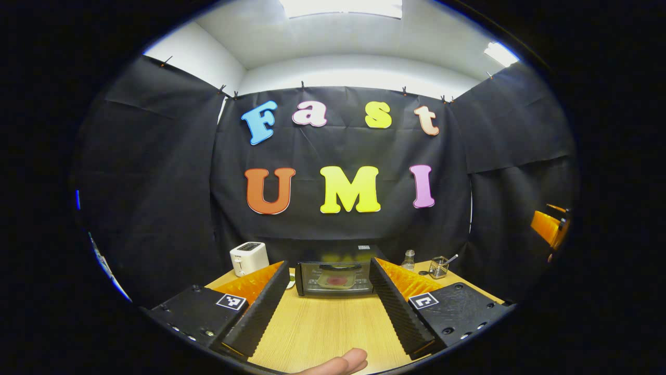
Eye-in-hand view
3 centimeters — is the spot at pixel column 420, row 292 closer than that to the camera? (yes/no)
No.

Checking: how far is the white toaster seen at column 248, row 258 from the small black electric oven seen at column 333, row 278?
36.9 centimeters.

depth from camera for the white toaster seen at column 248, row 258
59.7 centimeters.

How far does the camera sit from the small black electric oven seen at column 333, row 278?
51.2 centimeters.

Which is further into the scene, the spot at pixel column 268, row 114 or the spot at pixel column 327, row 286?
The spot at pixel column 268, row 114.

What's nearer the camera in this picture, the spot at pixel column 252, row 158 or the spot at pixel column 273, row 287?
The spot at pixel column 273, row 287.

